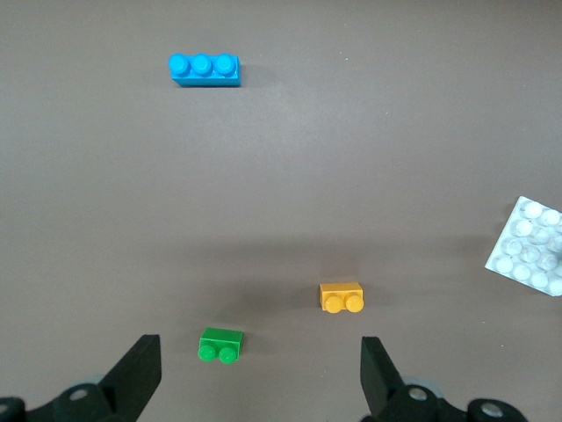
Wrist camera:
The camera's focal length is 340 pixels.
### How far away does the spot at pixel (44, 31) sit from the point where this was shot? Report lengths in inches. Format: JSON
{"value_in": 19.8}

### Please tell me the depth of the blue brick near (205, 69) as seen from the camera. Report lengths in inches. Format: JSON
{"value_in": 18.4}

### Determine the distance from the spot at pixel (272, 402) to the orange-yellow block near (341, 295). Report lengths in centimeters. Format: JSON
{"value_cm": 23.5}

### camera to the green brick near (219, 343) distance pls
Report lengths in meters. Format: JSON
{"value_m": 0.528}

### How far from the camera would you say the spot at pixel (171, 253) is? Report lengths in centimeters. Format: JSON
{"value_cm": 54.7}

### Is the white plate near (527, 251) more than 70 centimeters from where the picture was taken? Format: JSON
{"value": false}

